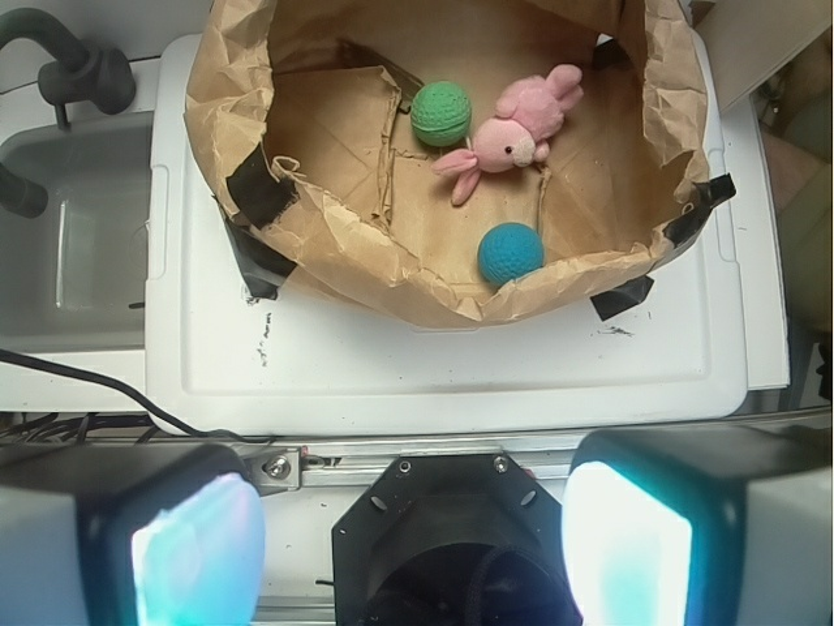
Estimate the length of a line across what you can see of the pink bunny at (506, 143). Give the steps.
Physical size ≈ 10.8 cm
Opposite edges: (452, 200), (578, 69)
Size in pixels = √((578 - 452)² + (200 - 69)²) = 182 px
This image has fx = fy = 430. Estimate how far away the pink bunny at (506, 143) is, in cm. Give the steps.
Distance = focal length × physical size / size in pixels = 430 × 10.8 / 182 = 25.5 cm
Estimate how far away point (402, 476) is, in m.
0.267
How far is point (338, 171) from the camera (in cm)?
29.5
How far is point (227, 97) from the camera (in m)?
0.205
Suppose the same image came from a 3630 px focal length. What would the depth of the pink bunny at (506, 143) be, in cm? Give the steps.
Distance = focal length × physical size / size in pixels = 3630 × 10.8 / 182 = 215.4 cm
